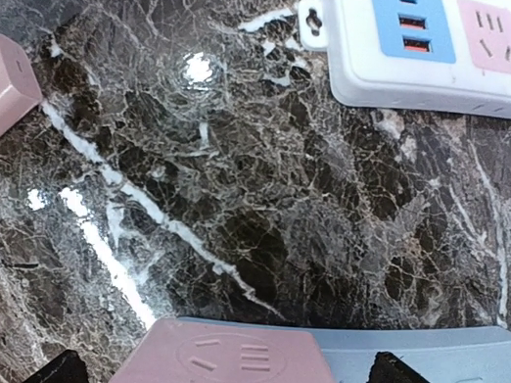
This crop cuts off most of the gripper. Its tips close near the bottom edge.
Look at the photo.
Q: lateral offset of the pink adapter block located at <196, 381> from the end effector's fingertips. Use millimeters. Don't use digits.
Left by eight millimetres
